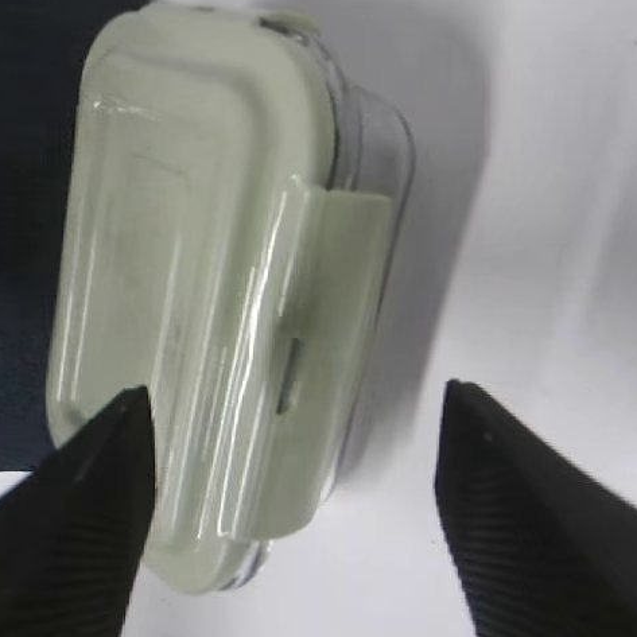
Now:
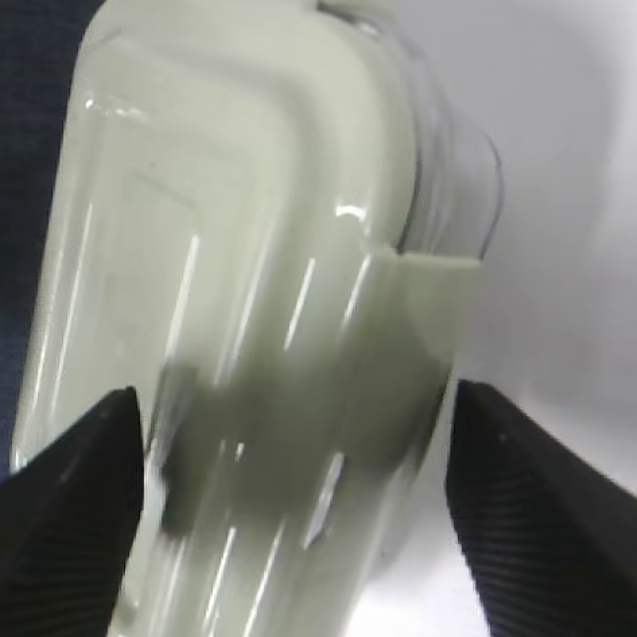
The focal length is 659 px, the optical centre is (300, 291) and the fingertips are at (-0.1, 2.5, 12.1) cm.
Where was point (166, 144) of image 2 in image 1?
[158, 131]
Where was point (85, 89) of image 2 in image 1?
[93, 94]
